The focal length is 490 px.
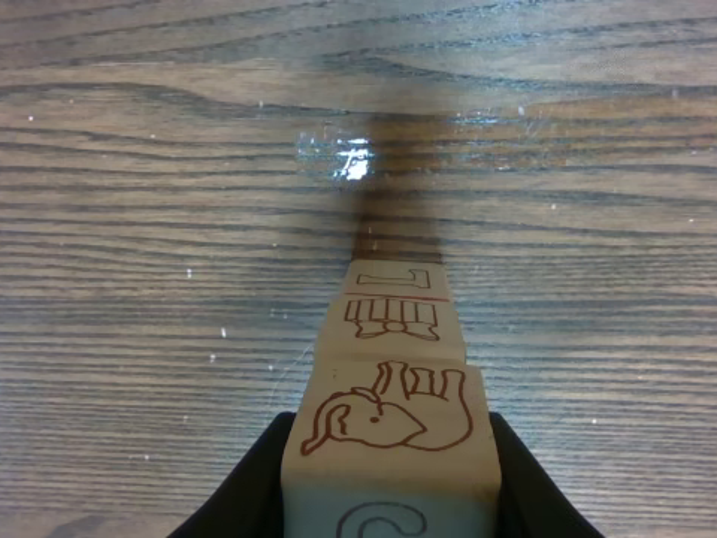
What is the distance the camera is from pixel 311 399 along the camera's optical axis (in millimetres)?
83

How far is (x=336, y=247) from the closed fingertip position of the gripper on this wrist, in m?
0.071

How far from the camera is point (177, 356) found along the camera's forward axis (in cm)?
16.9

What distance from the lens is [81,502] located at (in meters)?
0.192

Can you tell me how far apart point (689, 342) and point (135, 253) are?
0.594 ft

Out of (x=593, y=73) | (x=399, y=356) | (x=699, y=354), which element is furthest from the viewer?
(x=699, y=354)

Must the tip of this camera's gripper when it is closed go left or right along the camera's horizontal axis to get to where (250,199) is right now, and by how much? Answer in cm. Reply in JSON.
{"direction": "left", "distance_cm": 3.6}

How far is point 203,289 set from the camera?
161 millimetres

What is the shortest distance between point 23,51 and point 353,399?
0.143 metres

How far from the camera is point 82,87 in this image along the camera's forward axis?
0.476ft

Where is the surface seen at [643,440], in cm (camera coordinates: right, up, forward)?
(9.8, -5.9, 16.3)

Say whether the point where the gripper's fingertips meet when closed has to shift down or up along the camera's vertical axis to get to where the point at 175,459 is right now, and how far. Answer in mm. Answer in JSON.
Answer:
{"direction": "down", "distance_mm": 37}

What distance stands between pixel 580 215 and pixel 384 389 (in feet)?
0.301

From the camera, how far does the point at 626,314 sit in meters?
0.150

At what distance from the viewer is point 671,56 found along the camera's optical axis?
0.128 meters

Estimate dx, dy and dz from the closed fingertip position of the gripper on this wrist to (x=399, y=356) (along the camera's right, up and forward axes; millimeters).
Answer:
(6, 17, 0)

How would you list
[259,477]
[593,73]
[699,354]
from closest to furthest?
[259,477] → [593,73] → [699,354]

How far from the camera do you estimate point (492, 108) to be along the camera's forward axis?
0.447 ft

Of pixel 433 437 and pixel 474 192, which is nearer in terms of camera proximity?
pixel 433 437

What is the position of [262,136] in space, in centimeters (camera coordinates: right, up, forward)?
(-2.8, 3.9, 14.4)

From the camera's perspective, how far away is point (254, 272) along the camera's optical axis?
0.516 ft

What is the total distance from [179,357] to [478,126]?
4.87 inches

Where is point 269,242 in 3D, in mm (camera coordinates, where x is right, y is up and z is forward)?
(-28, 8, 154)

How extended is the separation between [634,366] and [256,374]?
126 mm

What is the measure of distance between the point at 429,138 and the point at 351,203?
0.098 feet

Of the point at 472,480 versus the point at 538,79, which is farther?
the point at 538,79
